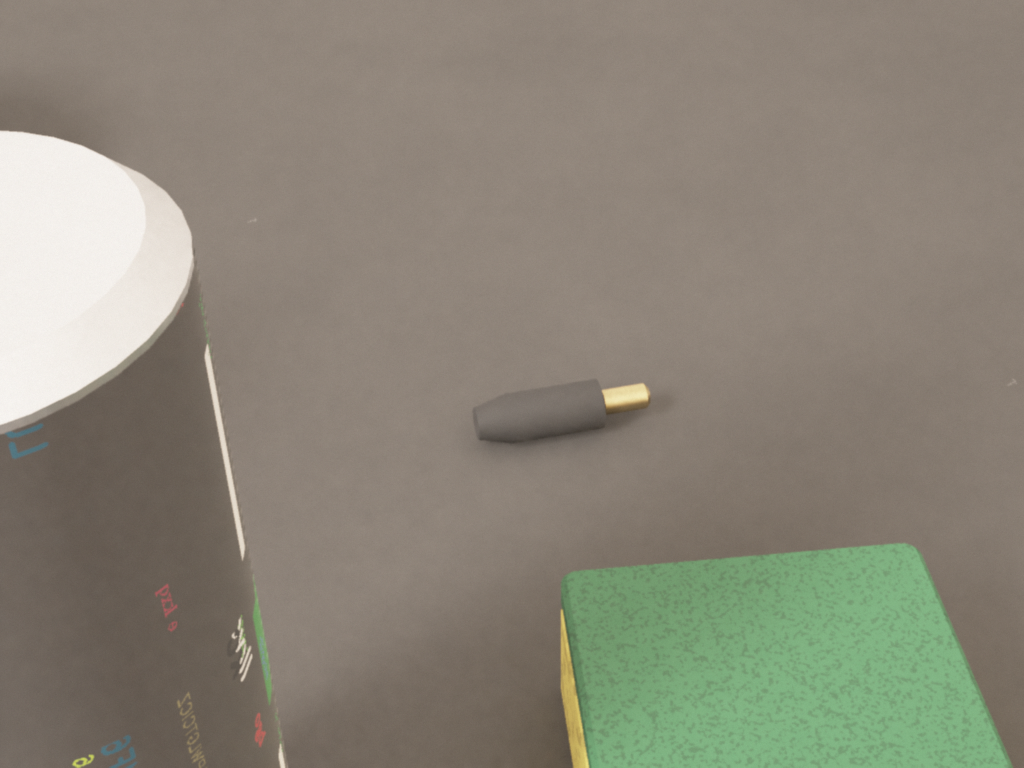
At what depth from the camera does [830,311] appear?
0.36 m

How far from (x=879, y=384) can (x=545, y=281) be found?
0.278 feet

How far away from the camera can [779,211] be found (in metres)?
0.40

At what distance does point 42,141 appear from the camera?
16.6 cm

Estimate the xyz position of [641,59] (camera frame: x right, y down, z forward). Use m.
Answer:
(0.039, -0.098, 0.465)

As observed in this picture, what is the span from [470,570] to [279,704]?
4.7cm

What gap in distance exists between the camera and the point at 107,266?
147 millimetres

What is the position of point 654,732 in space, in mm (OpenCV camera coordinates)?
(22, 53, 233)

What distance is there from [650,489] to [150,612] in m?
0.17

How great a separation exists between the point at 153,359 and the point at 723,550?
0.583ft

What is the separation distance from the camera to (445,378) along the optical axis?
0.35 meters

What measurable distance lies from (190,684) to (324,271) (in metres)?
0.22

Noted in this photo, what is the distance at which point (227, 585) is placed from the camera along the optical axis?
0.17 meters

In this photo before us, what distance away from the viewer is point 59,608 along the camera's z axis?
15.1cm

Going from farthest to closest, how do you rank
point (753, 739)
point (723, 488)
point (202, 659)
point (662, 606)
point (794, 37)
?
1. point (794, 37)
2. point (723, 488)
3. point (662, 606)
4. point (753, 739)
5. point (202, 659)

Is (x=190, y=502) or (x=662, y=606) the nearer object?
(x=190, y=502)

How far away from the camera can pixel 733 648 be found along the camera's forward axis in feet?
0.81

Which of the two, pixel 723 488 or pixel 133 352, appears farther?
pixel 723 488

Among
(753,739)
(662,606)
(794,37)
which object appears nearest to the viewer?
(753,739)

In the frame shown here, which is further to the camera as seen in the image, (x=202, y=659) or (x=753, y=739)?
(x=753, y=739)

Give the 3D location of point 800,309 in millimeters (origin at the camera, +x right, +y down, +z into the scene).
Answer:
(69, -18, 365)

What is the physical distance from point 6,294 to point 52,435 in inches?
0.59

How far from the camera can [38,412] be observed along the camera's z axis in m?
0.14
